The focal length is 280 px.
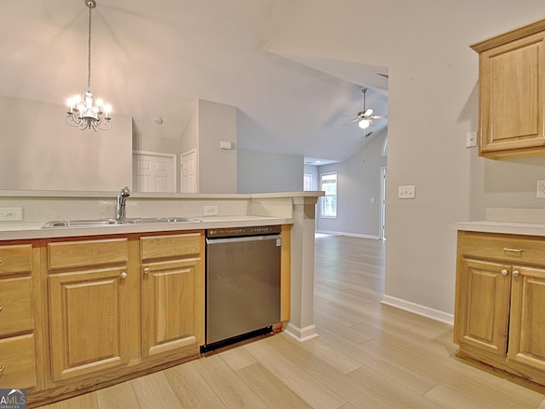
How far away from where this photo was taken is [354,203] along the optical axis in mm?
8595

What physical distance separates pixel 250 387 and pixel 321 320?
1071mm

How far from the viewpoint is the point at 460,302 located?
6.13 ft

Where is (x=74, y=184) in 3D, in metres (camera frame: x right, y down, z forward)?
(-3.32, -0.33, 4.60)

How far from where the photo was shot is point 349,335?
2.20 meters

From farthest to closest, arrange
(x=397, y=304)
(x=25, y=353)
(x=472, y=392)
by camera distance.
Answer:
(x=397, y=304)
(x=472, y=392)
(x=25, y=353)

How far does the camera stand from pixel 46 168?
435cm

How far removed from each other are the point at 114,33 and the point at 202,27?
3.73ft

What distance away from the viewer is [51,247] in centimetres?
137

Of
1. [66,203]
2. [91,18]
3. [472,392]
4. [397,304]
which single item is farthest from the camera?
[91,18]

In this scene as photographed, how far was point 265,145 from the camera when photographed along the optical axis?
710 cm

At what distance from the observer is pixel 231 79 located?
4.63m

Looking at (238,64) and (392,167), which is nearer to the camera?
(392,167)

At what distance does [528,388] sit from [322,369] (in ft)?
3.66

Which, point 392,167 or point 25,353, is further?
point 392,167

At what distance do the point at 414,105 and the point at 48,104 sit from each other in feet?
17.2

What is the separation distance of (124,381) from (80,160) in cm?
425

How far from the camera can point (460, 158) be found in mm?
2426

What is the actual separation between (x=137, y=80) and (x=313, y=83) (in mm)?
2975

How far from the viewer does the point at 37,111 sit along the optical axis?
14.1ft

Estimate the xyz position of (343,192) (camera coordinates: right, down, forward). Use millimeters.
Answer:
(2231, -381, 8978)

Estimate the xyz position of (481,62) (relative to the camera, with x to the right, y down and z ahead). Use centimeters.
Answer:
(144, -98, 199)

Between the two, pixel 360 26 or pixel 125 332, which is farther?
pixel 360 26
